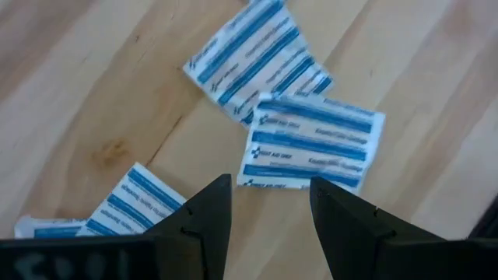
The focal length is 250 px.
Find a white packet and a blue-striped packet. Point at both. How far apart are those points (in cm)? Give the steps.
White packet: at (313, 136), depth ≈ 14.7 cm
Blue-striped packet: at (254, 59), depth ≈ 13.1 cm
Gap across the image ≈ 5.3 cm
Depth gap = 14.7 - 13.1 = 1.6 cm
Straight-line distance = √(gap across the image² + depth gap²) = √(5.3² + 1.6²) = 5.5 cm
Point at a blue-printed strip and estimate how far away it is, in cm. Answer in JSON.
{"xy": [284, 140], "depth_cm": 14.1}
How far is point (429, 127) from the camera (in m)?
0.169
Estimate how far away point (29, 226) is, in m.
0.117
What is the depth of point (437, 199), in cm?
18.3
